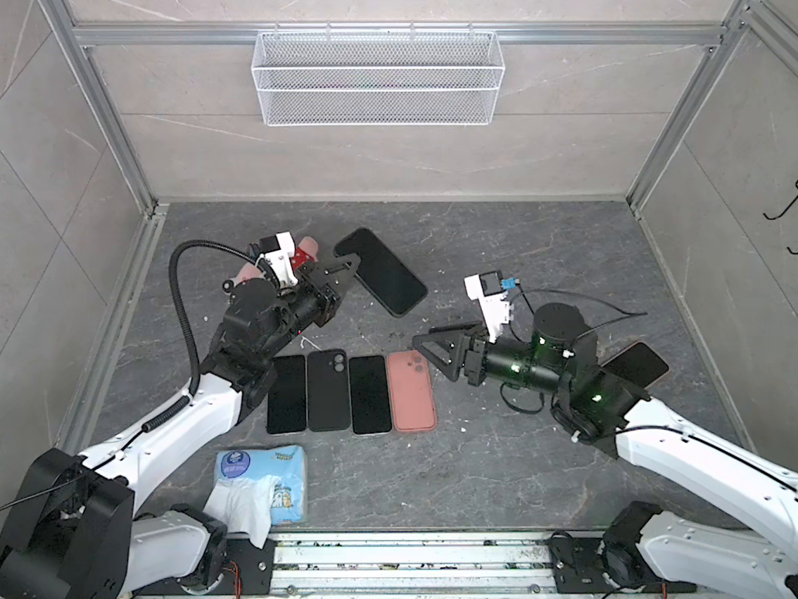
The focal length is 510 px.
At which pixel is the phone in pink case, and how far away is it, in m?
(370, 405), 0.906 m
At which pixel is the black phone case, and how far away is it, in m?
(328, 381), 0.927 m
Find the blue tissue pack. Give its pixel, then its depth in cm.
(287, 463), 79.5 cm
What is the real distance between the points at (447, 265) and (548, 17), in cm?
51.6
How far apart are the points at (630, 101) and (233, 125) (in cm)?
83.7
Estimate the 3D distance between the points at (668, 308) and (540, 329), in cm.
62.7
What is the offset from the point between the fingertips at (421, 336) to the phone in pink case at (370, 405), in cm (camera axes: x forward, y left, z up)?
17.3, 7.2, -15.2
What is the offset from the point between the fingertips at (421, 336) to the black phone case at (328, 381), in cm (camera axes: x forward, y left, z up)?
19.4, 14.7, -11.7
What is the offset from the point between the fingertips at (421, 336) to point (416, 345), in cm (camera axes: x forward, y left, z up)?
-3.4, 0.9, -0.5
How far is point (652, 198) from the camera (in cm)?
124.8
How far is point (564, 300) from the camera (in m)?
1.06
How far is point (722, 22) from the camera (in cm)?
94.1
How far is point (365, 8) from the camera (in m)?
0.92
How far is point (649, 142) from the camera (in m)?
1.16
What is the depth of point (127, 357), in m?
0.97
